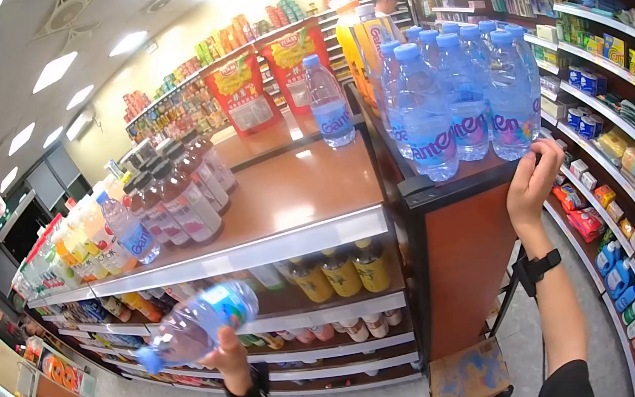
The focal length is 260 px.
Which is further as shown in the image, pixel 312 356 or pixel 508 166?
pixel 312 356

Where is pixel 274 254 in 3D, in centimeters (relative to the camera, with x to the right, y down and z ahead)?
(-7.0, 9.0, 41.0)

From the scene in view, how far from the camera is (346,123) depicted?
51.3 centimetres

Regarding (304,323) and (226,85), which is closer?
(304,323)

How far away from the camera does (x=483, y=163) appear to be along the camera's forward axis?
34.3cm

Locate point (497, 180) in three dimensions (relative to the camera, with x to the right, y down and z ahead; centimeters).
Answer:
(26.2, -2.9, 31.6)

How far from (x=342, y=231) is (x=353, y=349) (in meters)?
0.788

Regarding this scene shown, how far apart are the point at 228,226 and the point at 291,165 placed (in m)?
0.317

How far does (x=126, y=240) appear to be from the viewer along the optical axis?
1.480 ft

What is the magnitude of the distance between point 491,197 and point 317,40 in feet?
1.984

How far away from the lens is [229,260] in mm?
425

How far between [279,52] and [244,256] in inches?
22.08

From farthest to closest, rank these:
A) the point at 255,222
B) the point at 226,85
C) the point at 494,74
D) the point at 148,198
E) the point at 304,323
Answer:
the point at 255,222 → the point at 226,85 → the point at 304,323 → the point at 148,198 → the point at 494,74

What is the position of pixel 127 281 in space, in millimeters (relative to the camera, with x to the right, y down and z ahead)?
(-474, 202, 499)

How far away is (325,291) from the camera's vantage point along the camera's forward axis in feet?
1.820

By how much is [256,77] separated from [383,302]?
0.694 m

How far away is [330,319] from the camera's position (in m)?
0.566

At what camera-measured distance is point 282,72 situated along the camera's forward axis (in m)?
0.693

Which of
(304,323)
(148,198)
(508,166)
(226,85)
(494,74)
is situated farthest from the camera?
(226,85)

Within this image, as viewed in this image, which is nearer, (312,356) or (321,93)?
(321,93)

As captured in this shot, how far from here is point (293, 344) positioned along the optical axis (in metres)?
0.825

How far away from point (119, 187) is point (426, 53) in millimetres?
756

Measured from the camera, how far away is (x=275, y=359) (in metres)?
0.919
